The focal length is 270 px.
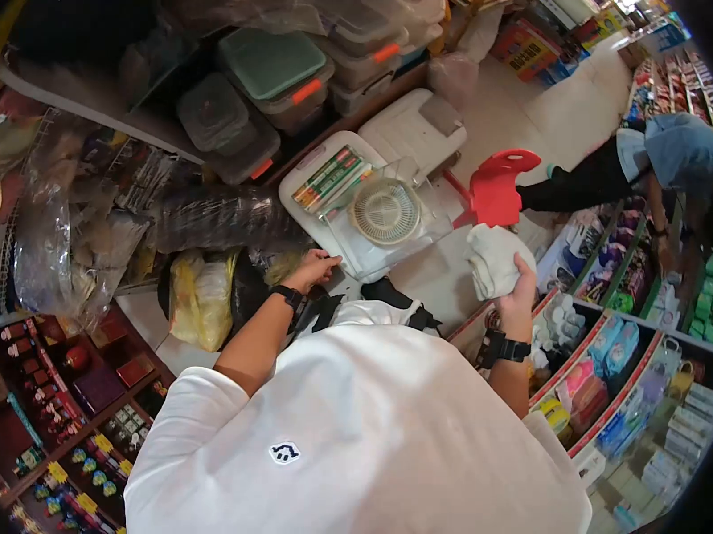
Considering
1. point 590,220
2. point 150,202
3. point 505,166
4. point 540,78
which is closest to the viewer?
point 150,202

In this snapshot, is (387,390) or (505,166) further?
(505,166)

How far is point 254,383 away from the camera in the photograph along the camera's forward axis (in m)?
0.364

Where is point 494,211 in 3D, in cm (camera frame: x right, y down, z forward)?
(68.4, -26.9, 121.3)

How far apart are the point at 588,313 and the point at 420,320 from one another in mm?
1027

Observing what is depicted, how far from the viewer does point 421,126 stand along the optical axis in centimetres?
111.7

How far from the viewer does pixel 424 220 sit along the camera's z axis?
2.737ft

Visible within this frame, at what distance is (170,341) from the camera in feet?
4.744

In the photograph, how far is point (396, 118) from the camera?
1.118m

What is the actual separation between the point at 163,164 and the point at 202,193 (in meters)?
0.167

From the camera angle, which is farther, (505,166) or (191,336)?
(505,166)

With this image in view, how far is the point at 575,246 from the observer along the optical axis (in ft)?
3.804

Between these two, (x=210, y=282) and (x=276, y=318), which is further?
(x=210, y=282)

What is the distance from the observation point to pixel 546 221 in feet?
4.493

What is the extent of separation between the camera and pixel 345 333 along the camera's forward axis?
38.5 centimetres

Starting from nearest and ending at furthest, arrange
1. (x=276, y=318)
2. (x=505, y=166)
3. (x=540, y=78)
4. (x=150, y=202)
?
(x=276, y=318)
(x=150, y=202)
(x=505, y=166)
(x=540, y=78)

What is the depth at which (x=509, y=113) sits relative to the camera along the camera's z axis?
1682 millimetres

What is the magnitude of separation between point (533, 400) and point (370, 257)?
0.766m

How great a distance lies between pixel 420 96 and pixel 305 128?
63.0cm

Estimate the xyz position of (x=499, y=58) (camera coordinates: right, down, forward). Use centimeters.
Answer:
(103.3, -142.3, 128.6)

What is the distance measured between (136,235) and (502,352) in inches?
38.66

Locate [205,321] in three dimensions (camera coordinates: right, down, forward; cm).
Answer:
(-54.2, 20.2, 86.7)

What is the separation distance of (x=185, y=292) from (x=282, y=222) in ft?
1.452
